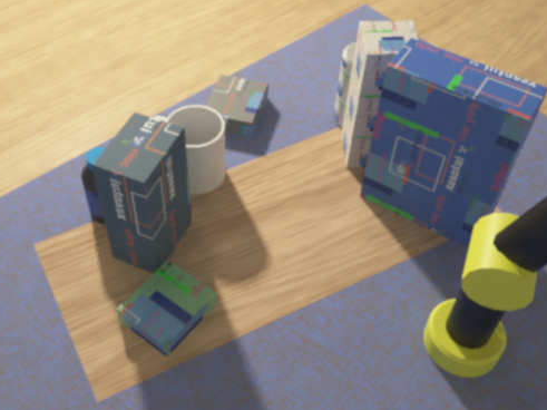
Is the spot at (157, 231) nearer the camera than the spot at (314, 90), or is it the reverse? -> The spot at (157, 231)
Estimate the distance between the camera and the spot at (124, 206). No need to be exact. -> Around 78 centimetres
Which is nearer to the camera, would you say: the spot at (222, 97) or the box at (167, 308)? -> The box at (167, 308)
